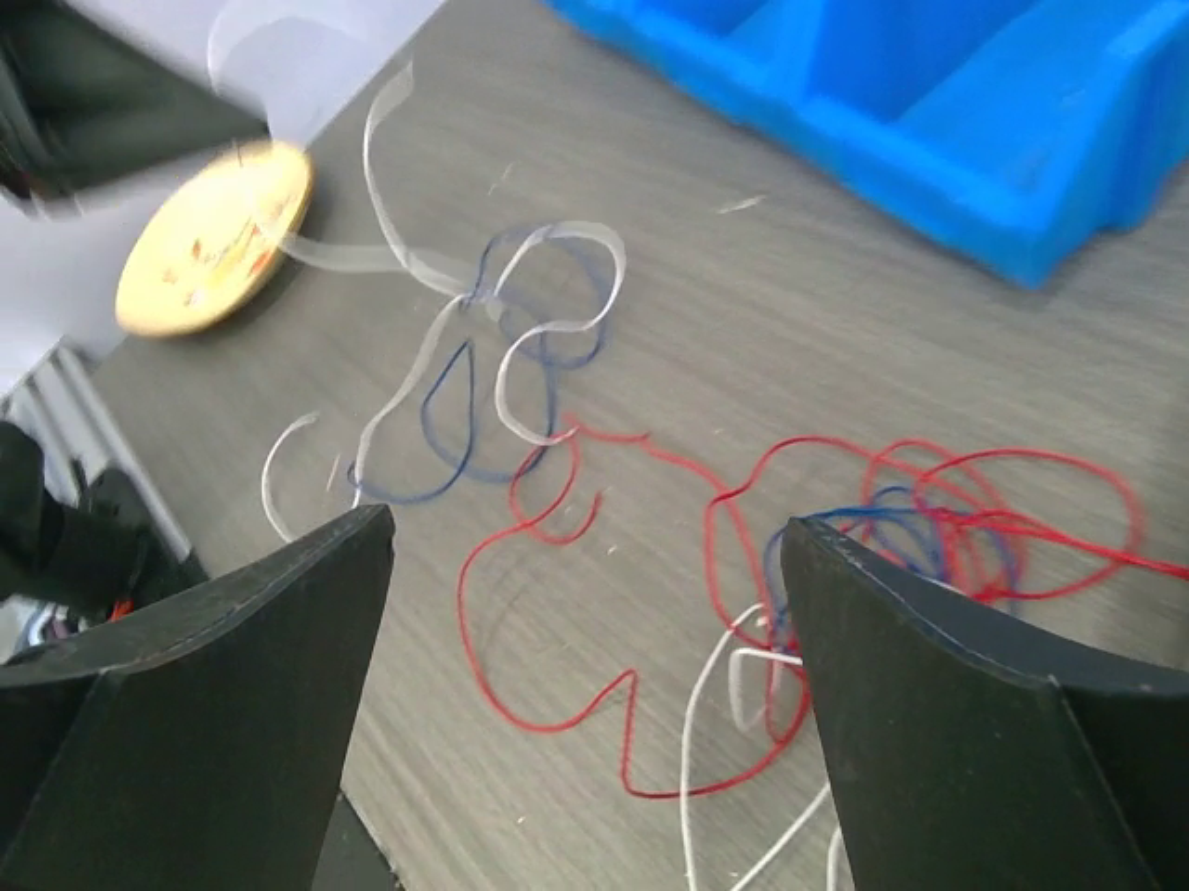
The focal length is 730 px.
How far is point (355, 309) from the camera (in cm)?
51.5
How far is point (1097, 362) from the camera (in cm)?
30.2
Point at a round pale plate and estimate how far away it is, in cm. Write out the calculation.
Pixel: (199, 260)
Edges: (128, 330), (304, 154)
Span in the image = sqrt((304 - 128)**2 + (330 - 154)**2) = 249 px
Physical span ~ 20.1 cm
Distance from the camera = focal length * physical span / span in the image = 730 * 20.1 / 249 = 58.9 cm
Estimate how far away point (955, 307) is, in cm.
33.8
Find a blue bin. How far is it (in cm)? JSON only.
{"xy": [1017, 129], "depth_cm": 36.5}
